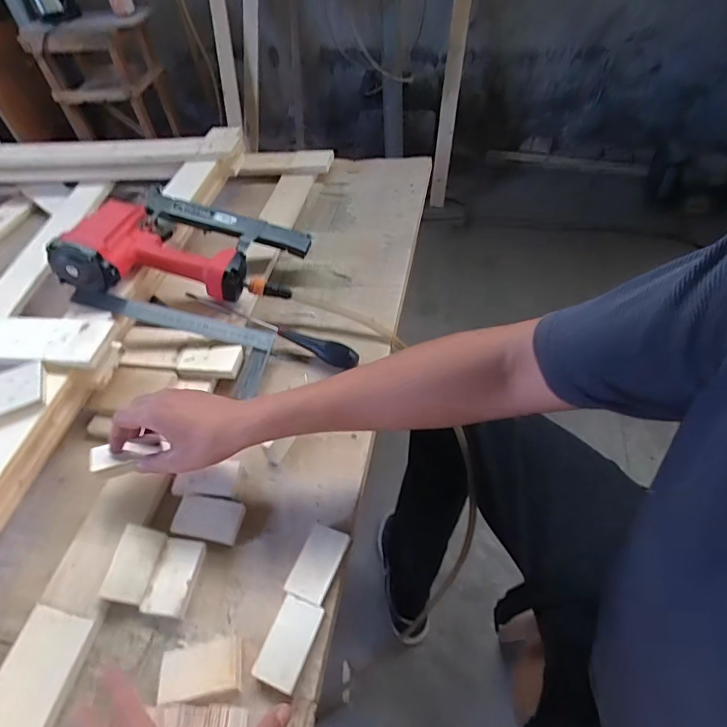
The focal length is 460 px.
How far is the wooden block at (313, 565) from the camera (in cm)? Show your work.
Edges: (333, 528), (300, 599)
Real size parallel to the image plane: about 7.9 cm
Size in pixels = sqrt((333 - 300)^2 + (599 - 528)^2) = 78 px
Distance = focal length * real size / size in pixels = 460 * 7.9 / 78 = 46.6 cm
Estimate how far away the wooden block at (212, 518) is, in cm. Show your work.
Edges: (175, 511), (241, 525)
Real size parallel to the image plane: about 7.4 cm
Size in pixels = sqrt((241 - 175)^2 + (525 - 511)^2) = 67 px
Distance = focal length * real size / size in pixels = 460 * 7.4 / 67 = 50.8 cm
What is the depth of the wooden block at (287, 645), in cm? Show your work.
Edges: (306, 602), (269, 686)
Real size parallel to the image plane: about 8.5 cm
Size in pixels = sqrt((306 - 269)^2 + (686 - 602)^2) = 92 px
Distance = focal length * real size / size in pixels = 460 * 8.5 / 92 = 42.5 cm
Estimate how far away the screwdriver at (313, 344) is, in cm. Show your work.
Edges: (187, 293), (356, 365)
Real size parallel to the image plane: about 27.5 cm
Size in pixels = sqrt((356 - 187)^2 + (365 - 293)^2) = 184 px
Distance = focal length * real size / size in pixels = 460 * 27.5 / 184 = 68.8 cm
